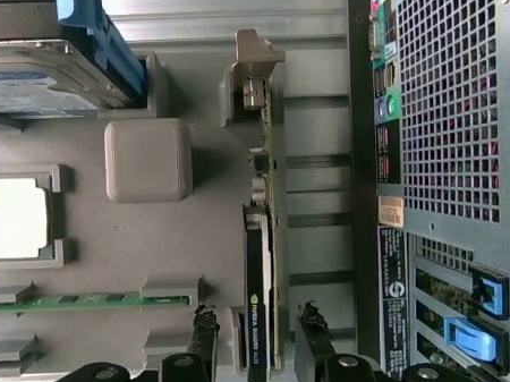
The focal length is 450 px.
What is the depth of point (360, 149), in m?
0.284
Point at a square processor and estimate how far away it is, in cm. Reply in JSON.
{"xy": [14, 218], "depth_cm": 27.4}
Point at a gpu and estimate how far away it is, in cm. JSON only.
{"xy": [258, 288], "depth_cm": 22.2}
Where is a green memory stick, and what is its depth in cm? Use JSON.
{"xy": [79, 303], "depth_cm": 27.3}
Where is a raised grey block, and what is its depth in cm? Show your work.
Position in the image: (147, 160)
Edges: (105, 160), (190, 160)
Apparent span = 190 − 105 = 85 px
Physical span ≈ 2.9 cm
Distance = focal length × physical span / apparent span = 450 × 2.9 / 85 = 15.4 cm
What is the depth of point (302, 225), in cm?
30.3
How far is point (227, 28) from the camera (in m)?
0.298
